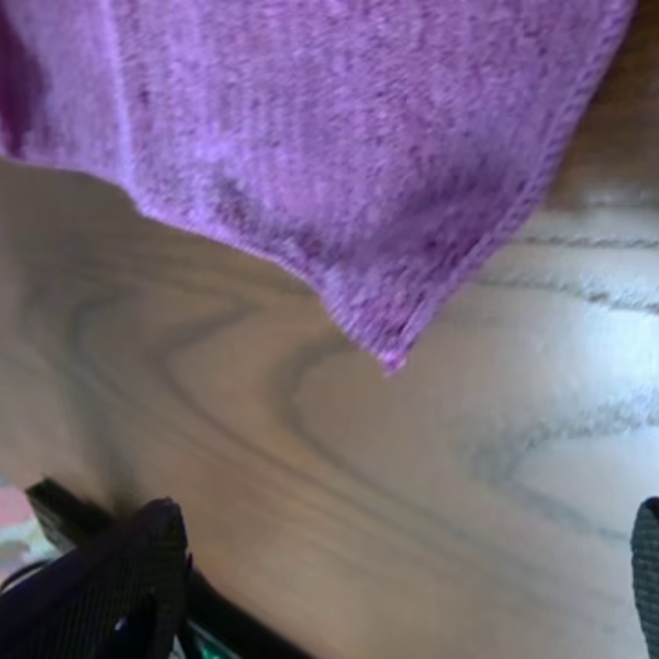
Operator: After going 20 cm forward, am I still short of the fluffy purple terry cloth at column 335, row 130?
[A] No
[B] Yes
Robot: A
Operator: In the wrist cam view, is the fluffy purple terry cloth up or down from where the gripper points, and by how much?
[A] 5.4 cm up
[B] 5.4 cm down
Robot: A
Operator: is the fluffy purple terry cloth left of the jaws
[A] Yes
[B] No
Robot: A
